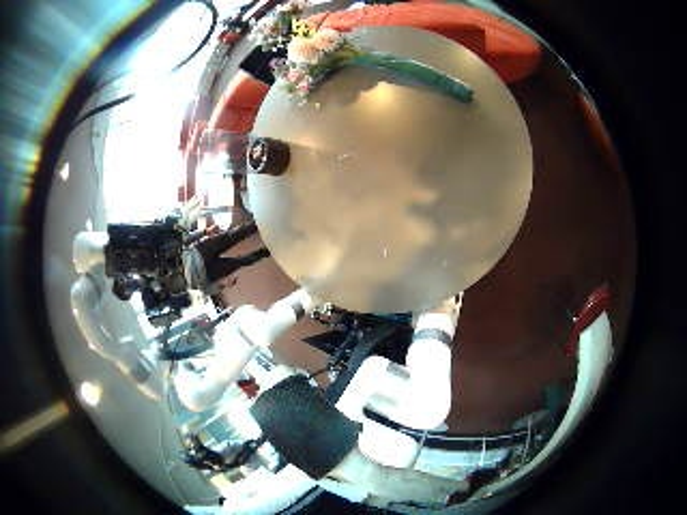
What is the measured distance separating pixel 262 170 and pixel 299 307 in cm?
46.3

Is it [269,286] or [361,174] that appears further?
[269,286]

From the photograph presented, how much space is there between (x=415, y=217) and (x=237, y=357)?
0.610 meters

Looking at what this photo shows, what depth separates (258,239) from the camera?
2.164 m

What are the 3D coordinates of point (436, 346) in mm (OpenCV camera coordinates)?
(189, 180, 254)

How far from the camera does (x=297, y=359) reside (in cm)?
252.8

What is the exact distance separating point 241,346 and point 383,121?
2.328ft

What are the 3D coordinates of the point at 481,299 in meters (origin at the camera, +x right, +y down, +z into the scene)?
(0.965, 0.311, 0.837)

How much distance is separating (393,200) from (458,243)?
162mm

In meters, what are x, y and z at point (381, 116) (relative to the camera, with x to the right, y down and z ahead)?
(0.095, -0.306, 0.288)

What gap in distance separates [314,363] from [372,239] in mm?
2606

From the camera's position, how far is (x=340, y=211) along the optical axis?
1.359 feet

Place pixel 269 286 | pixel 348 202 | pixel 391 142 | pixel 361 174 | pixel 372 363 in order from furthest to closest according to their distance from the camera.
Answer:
pixel 269 286 > pixel 348 202 > pixel 361 174 > pixel 391 142 > pixel 372 363

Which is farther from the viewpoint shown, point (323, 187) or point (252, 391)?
point (252, 391)

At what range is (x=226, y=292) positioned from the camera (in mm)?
3943

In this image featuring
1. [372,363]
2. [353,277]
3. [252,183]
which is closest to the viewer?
[372,363]

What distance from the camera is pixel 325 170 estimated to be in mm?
405

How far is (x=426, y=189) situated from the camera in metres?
0.289

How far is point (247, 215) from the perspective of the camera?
2.191m

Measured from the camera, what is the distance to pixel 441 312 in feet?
1.135

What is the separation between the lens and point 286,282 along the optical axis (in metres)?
2.008

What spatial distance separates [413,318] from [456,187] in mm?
374

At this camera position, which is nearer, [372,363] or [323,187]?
[372,363]
